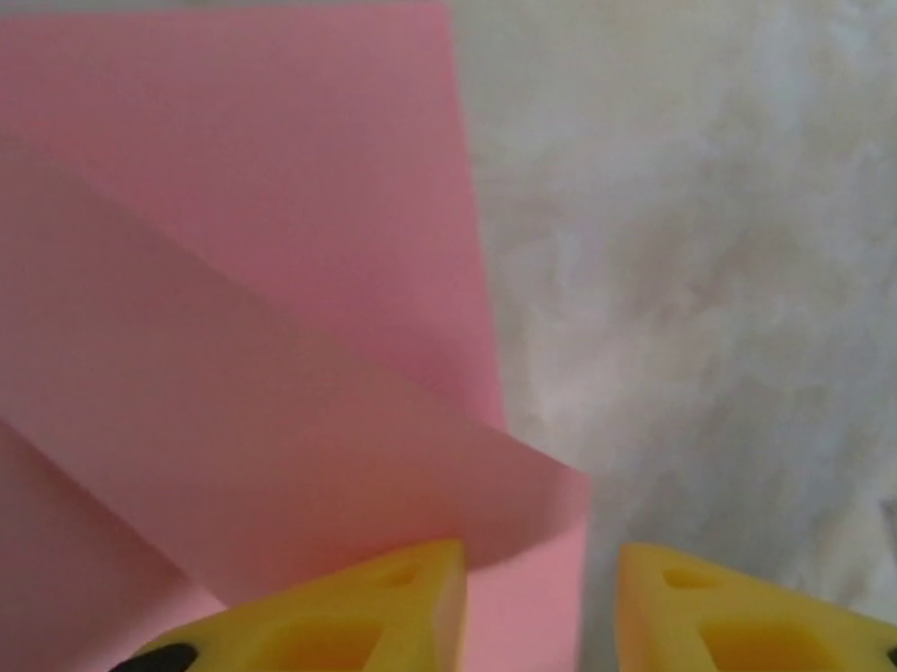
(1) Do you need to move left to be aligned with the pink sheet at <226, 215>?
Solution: Yes.
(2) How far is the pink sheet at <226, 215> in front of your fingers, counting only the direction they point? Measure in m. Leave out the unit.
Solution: 0.016
